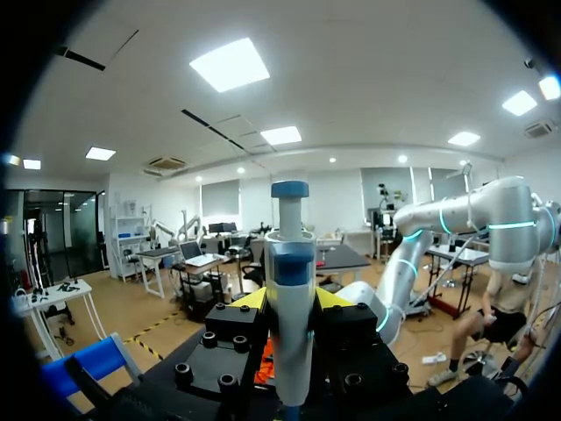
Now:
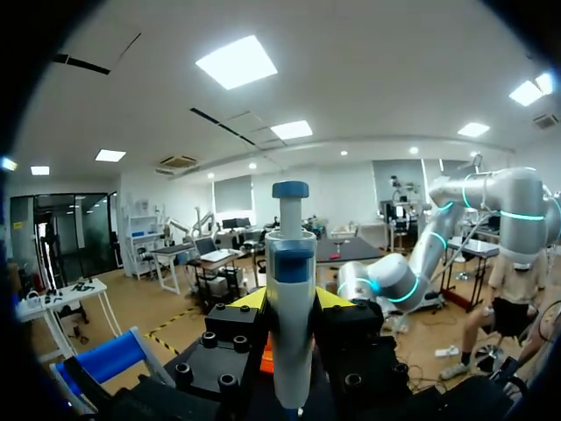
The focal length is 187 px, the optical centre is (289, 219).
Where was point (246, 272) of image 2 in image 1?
[231, 277]
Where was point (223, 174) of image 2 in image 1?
[211, 178]
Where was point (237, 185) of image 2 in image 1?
[225, 189]
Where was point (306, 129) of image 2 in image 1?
[295, 135]
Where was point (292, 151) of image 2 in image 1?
[281, 156]
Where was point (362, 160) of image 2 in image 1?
[350, 167]
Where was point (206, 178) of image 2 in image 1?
[194, 181]
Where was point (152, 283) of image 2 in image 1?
[137, 286]
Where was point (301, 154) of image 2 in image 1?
[290, 160]
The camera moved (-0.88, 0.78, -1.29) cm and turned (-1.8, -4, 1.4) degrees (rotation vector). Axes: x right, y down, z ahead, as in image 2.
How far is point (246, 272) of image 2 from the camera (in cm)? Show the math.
Same point in image 1: (231, 277)
Lens distortion: small
Corrected for the turn = (231, 277) rotated by (1.8, 4, -1.4) degrees = (247, 271)
Parallax in x = 247 - 246 = 1 px, too small to triangulate
Estimated depth ≈ 373.7 cm
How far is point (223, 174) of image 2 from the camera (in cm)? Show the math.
Same point in image 1: (211, 178)
Lens distortion: too large to triangulate
Estimated depth ≈ 525.4 cm
